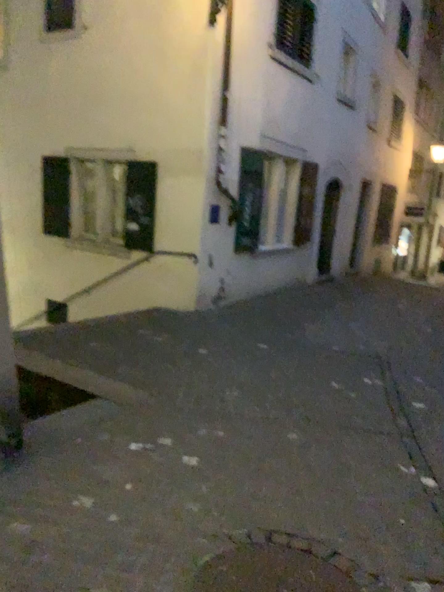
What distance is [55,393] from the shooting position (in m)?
4.28

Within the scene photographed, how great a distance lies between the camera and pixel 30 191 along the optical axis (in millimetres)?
3014

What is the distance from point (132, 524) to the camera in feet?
7.59

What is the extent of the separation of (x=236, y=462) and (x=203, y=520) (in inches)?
27.6

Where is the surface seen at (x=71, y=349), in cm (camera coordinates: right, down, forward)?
(-146, 58, 484)

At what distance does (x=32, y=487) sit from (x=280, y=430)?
5.98ft

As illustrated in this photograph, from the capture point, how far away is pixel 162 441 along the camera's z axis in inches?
130

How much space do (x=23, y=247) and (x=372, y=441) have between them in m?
2.81

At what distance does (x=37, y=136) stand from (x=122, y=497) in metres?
2.17

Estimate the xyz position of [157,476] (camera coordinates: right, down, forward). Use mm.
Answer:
(-365, 1069, 2826)

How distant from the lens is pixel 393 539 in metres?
2.44

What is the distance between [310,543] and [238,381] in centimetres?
241

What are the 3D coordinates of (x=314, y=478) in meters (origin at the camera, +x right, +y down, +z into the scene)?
(0.57, 1.15, 3.00)

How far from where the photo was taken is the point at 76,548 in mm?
2070

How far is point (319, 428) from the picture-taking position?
3861 millimetres

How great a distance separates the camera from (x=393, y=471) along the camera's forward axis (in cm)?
324

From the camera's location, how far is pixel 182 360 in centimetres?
495

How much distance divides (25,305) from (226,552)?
183 centimetres
